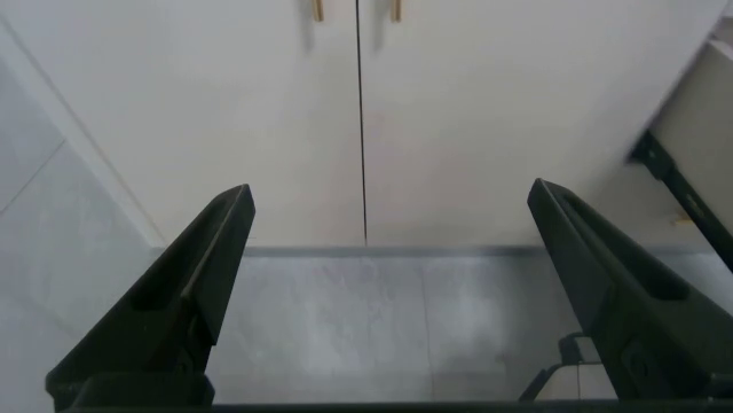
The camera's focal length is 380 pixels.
Input: Tell me: the cabinet doors at pixel <458, 115> or point <451, 317>, which is nearer the camera?
Output: the cabinet doors at pixel <458, 115>
Input: How far is point <316, 236> from where the picture was taken?
Output: 717 mm
Input: Need the closer of point <226, 135> and point <112, 239> to the camera.
Output: point <226, 135>
Input: What is the true 3D distance from point <112, 239> to point <127, 271>?
Output: 71 mm
Input: Say which is nearer to the lens: point <530, 295> or point <127, 271>.
Output: point <127, 271>
